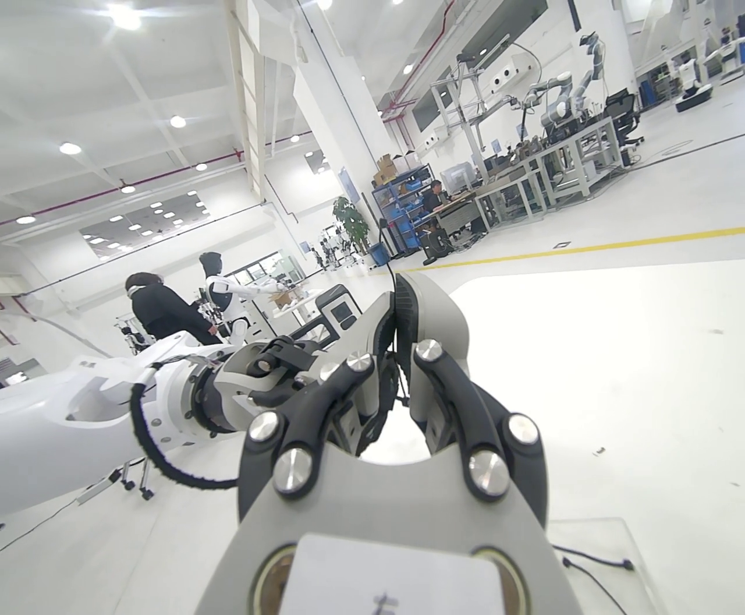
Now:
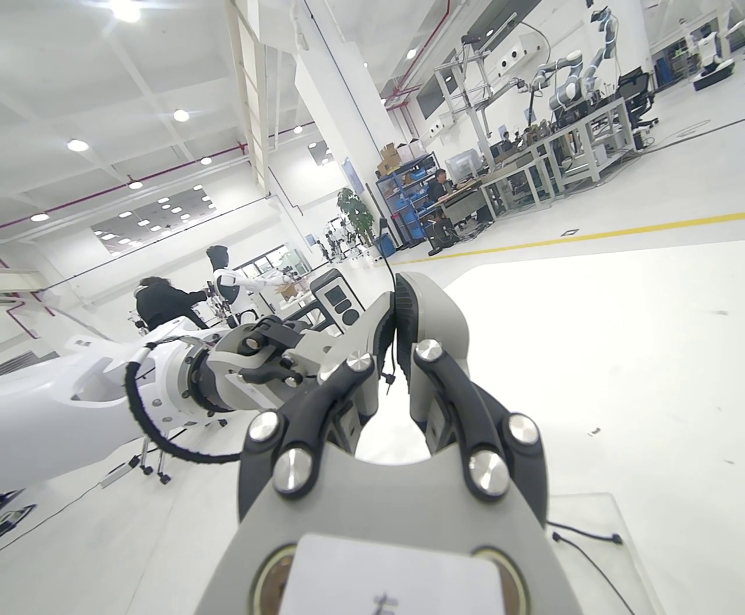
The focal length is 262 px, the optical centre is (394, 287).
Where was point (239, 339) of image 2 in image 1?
[249, 360]
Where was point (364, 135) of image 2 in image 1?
[361, 146]
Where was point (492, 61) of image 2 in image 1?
[486, 78]
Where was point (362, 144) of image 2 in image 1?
[358, 154]
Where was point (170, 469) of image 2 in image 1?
[154, 484]
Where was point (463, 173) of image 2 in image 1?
[458, 185]
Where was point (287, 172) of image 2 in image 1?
[283, 179]
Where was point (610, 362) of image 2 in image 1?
[612, 379]
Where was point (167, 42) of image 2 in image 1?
[167, 50]
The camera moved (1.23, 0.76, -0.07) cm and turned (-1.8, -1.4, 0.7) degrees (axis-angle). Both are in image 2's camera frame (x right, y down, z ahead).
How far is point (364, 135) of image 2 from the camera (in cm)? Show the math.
Match in image 1: (361, 146)
Lens distortion: small
Without the rotation = (361, 146) rotated by (1.8, 1.4, -0.7) degrees = (365, 136)
Parallax in x = 365 − 364 = 1 px, too small to triangulate
Depth ≈ 428.4 cm
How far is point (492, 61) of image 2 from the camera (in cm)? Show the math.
Match in image 1: (486, 78)
Lens distortion: small
Without the rotation = (486, 78) rotated by (1.8, 1.4, -0.7) degrees = (493, 61)
Parallax in x = 493 − 492 = 1 px, too small to triangulate
Depth ≈ 422.3 cm
